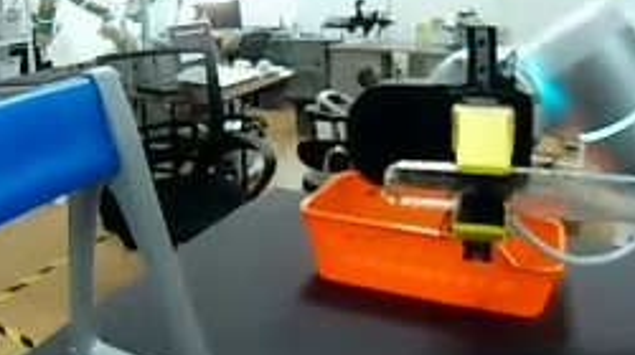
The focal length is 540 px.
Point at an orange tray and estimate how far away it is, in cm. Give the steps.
Location: (369, 242)
Edges: (303, 211), (544, 306)
Apparent size = sqrt((544 - 303)**2 + (306 - 211)**2) = 259 px
Actual size ~ 28.3 cm
Distance from the camera = focal length * actual size / apparent size = 540 * 28.3 / 259 = 59.0 cm
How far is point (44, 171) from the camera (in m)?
0.294
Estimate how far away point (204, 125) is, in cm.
182.6
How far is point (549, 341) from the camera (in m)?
0.516
